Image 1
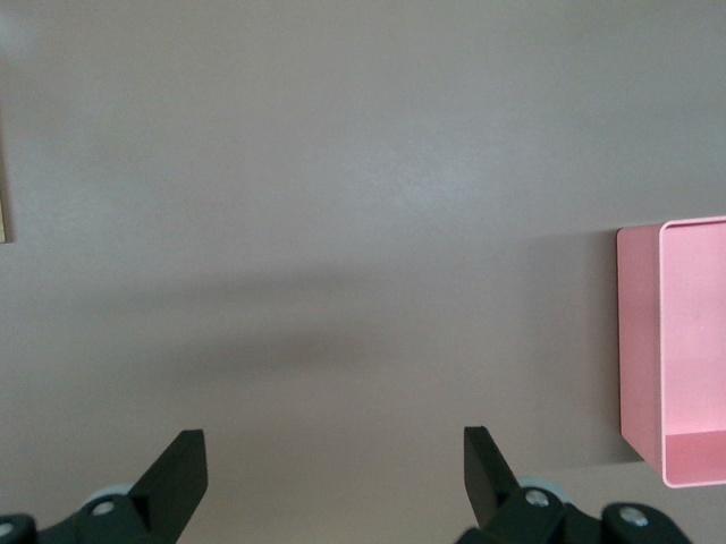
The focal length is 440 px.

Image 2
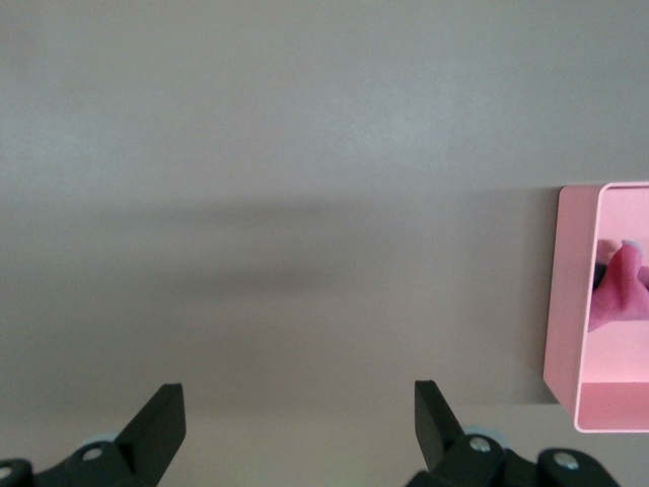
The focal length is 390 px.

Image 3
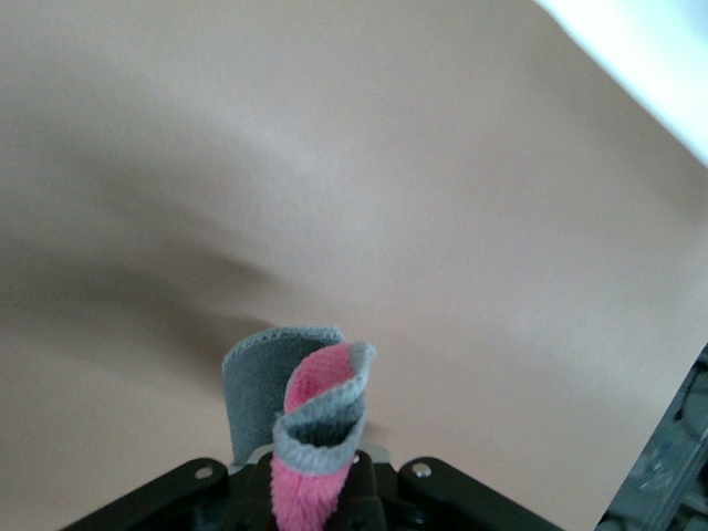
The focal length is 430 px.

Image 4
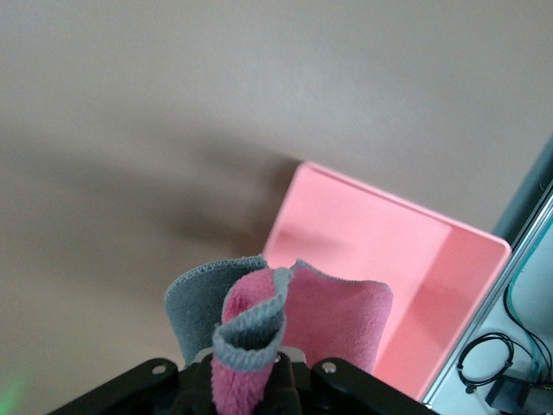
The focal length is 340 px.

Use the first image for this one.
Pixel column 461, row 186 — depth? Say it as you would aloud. five hundred seventy-five millimetres
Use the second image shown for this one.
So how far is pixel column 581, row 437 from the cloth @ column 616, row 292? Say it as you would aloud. two hundred seventy-five millimetres
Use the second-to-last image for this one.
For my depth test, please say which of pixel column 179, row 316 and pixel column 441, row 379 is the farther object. pixel column 441, row 379
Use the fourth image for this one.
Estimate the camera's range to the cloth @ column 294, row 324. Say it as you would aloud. one hundred seventy-nine millimetres
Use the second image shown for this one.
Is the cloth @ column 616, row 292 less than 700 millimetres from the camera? yes
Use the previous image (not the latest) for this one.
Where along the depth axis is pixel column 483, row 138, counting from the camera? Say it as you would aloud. three hundred three millimetres
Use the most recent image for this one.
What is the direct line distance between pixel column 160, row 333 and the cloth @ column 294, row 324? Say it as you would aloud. three hundred eighty-one millimetres
